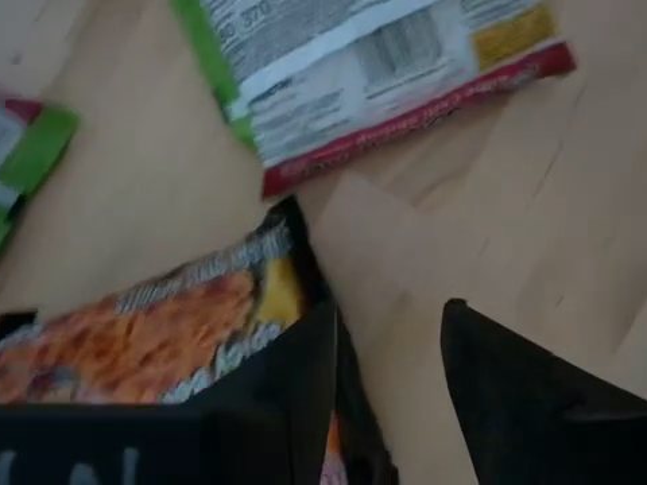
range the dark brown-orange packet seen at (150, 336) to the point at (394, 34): 6.3in.
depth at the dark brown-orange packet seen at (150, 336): 7.7in.
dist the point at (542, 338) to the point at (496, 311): 0.9in.
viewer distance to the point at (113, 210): 8.1in.
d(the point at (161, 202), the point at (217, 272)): 1.7in.
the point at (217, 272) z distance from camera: 7.7in.
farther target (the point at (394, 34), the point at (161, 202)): The point at (161, 202).
